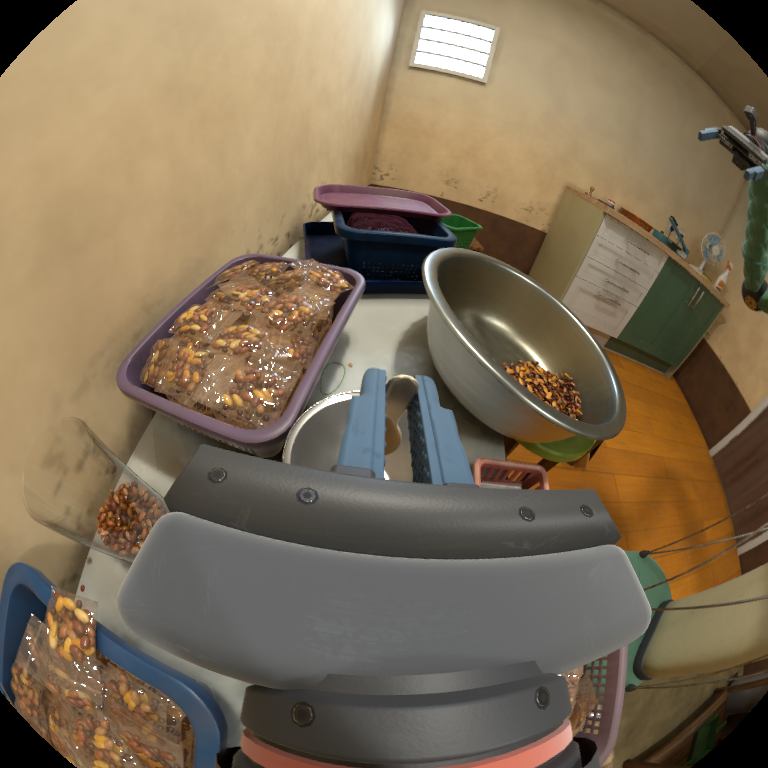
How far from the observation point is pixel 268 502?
0.053m

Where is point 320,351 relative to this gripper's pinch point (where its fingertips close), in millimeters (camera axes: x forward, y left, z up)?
(168, 77, 38)

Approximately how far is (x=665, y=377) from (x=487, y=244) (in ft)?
6.474

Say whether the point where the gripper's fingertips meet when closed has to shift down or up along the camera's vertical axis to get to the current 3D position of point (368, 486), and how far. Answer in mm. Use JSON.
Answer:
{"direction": "down", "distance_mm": 20}

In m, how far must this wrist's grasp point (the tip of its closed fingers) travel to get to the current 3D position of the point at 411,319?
0.454

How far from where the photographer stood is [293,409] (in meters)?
0.266

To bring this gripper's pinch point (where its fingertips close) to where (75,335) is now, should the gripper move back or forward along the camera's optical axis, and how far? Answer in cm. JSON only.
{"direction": "forward", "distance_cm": 4.2}

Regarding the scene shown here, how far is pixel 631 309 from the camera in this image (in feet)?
4.706

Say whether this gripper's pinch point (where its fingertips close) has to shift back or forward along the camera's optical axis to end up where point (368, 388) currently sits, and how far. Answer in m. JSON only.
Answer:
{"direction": "back", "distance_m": 0.025}

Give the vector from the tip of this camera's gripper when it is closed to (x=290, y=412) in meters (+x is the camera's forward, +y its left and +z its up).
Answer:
(0.111, 0.093, -0.024)

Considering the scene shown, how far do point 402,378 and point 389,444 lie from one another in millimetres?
150

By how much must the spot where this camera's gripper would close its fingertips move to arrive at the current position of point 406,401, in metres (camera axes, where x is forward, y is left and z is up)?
(-0.006, -0.005, -0.006)

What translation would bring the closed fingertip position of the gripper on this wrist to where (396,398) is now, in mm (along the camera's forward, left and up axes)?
(-3, 0, -5)

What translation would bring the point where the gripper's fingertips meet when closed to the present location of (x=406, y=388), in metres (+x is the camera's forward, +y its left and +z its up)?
(-0.018, -0.004, 0.001)

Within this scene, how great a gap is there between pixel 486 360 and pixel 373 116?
5.513ft

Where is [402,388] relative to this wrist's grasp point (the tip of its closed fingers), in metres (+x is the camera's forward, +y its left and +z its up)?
(-0.016, -0.002, 0.000)

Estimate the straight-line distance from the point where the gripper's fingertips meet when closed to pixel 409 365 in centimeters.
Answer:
34.6

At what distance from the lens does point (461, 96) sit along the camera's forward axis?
1.162 meters

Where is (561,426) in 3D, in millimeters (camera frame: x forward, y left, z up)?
(286, -197, -47)

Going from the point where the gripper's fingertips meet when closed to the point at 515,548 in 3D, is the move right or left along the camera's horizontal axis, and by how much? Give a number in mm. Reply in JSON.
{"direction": "right", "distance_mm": 21}
